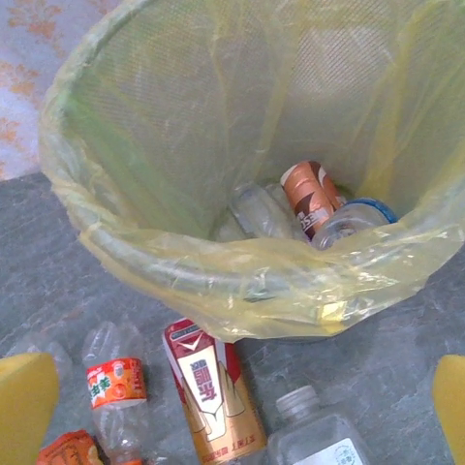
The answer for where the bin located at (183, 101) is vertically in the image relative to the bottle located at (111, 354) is up.
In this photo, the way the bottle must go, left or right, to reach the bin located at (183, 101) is right.
